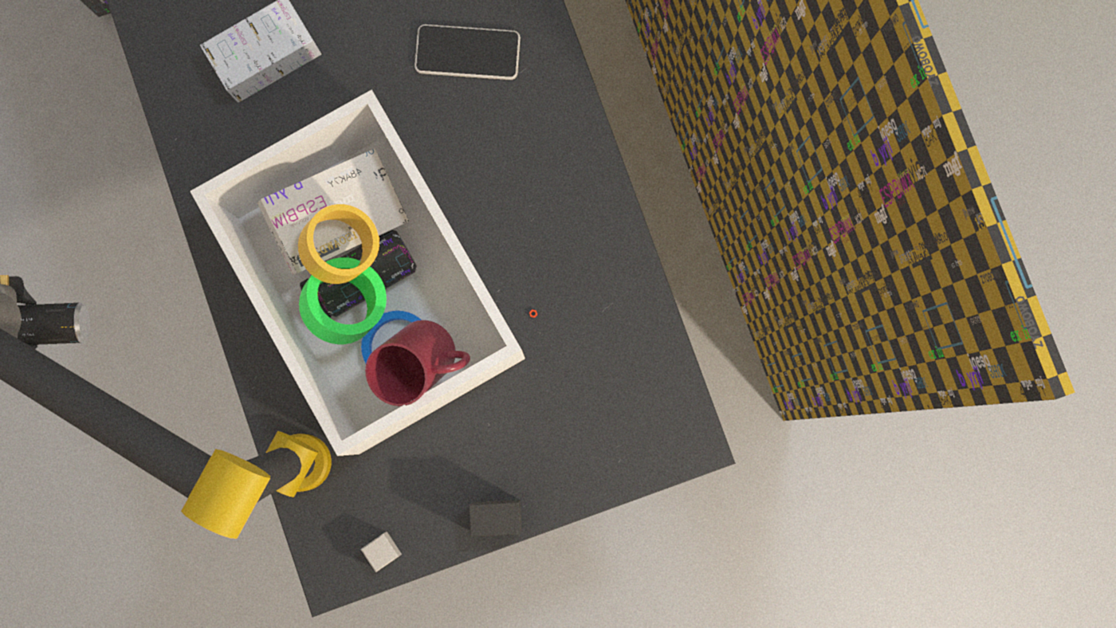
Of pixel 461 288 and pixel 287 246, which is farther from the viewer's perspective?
pixel 461 288

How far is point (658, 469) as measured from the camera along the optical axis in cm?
168.8

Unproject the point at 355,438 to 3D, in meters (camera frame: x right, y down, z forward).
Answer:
(-0.249, 0.153, 1.523)

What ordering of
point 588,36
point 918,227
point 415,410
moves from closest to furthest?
point 918,227 → point 415,410 → point 588,36

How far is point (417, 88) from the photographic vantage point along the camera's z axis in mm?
1741

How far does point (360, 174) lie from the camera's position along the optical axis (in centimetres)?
162.4

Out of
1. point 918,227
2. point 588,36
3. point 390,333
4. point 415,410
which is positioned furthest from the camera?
point 588,36

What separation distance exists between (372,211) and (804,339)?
0.84 metres

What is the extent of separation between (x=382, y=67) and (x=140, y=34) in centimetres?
34.4

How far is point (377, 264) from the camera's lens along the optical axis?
1.65m

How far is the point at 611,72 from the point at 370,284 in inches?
47.20

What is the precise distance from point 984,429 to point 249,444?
59.94 inches

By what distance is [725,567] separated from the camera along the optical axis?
100.04 inches

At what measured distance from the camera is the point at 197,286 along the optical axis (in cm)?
259.7

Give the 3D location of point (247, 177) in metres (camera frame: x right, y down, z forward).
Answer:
(-0.395, -0.174, 1.579)

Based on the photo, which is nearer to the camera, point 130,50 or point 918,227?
point 918,227

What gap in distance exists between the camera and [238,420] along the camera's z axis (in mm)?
2570

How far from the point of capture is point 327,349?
5.581 feet

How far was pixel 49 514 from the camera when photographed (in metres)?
2.55

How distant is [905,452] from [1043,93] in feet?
2.69

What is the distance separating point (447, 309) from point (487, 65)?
1.137 ft

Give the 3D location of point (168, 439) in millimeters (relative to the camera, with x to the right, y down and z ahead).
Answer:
(-370, 119, 1178)

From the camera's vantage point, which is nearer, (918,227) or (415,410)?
(918,227)
